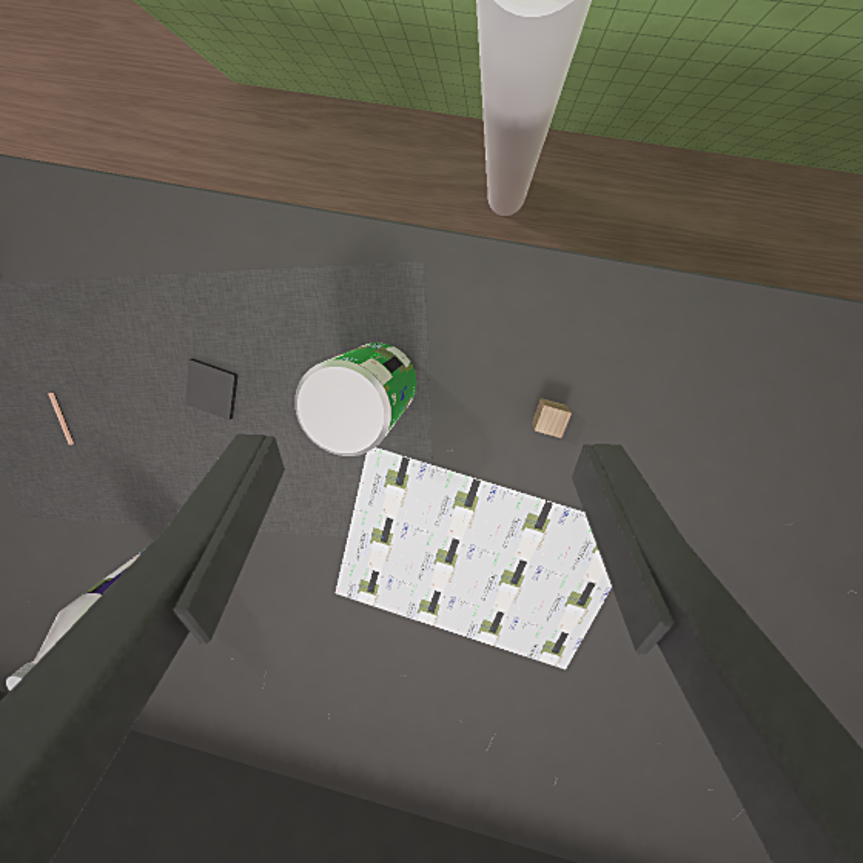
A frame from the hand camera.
- lateral correction for the block at pixel <550, 418>: right
- fingertip distance (the tile at pixel <211, 389>) (centimetres): 40.1
- the surface at <669, 507> forward offset from fingertips along the approach axis (centimetres): 19.1
- fingertip plane to the surface at <587, 319> (centimetres): 26.4
